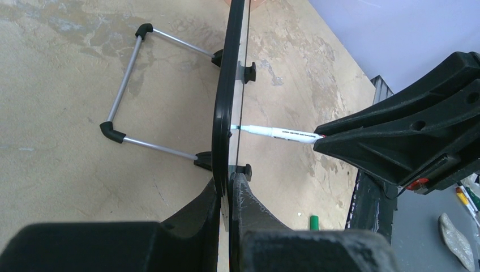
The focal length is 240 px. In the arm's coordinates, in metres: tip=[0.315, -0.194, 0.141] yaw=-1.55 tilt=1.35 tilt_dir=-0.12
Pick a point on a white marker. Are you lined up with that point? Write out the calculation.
White marker: pixel (279, 133)
Spot straight below the gripper: (165, 212)
Offset right in the picture ≈ 0.062 m
Offset up in the picture ≈ 0.060 m
Picture right, in the arm's axes = (cos(yaw), sin(yaw)) = (cos(-1.55), sin(-1.55)) = (0.021, -1.000)
Picture up, in the arm's axes = (-sin(yaw), cos(yaw)) = (1.000, 0.021)
Move = offset right × picture right + offset up × picture up = 0.062 × (0.021, -1.000) + 0.060 × (1.000, 0.021) = (0.061, -0.061) m
Goal = tip + move = (0.315, -0.194) + (0.061, -0.061) = (0.376, -0.255) m
Length of the move = √(0.061² + (-0.061)²) = 0.086 m
Lined up (within 0.02 m)? 0.086 ≥ 0.02, so no
